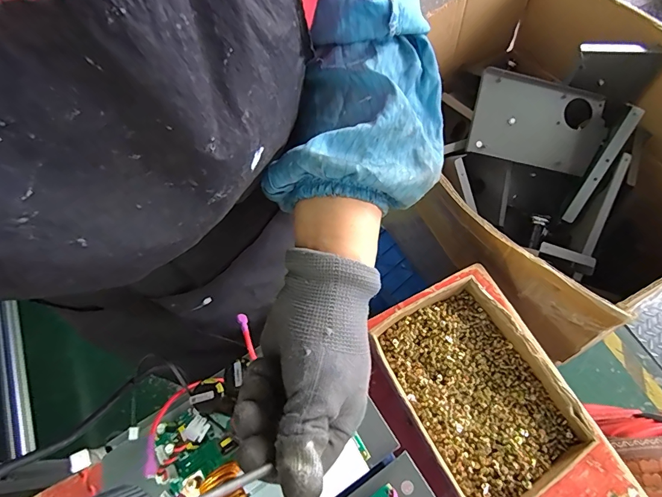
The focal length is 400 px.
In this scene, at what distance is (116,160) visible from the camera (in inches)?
5.87

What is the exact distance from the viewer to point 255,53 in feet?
0.498

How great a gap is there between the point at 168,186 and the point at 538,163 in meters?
0.674

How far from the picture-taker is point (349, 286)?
0.226 meters

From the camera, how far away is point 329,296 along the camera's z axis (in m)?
0.225

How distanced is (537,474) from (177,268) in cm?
37.7

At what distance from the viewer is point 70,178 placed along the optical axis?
0.470 feet

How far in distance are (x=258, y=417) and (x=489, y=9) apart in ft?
3.227

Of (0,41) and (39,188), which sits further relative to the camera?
(39,188)

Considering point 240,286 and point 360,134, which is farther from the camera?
point 240,286

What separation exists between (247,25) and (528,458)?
42.1cm

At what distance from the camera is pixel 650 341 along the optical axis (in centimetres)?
110.0

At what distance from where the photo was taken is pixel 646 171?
72.4cm

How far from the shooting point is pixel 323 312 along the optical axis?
22.2 cm

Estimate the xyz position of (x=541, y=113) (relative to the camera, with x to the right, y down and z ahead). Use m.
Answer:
(0.379, -0.243, 0.677)

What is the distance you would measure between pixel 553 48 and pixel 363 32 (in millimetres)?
754

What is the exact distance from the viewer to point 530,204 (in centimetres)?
79.7

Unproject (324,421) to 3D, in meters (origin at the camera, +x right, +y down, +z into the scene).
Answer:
(-0.002, 0.091, 0.211)

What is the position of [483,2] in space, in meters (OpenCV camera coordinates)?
(0.347, -0.559, 0.870)

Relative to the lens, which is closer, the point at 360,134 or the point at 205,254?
the point at 360,134

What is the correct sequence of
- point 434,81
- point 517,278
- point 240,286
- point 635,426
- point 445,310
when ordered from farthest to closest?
1. point 635,426
2. point 517,278
3. point 445,310
4. point 240,286
5. point 434,81

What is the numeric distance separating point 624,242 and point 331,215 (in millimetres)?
813

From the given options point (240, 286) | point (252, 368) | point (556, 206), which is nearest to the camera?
point (252, 368)
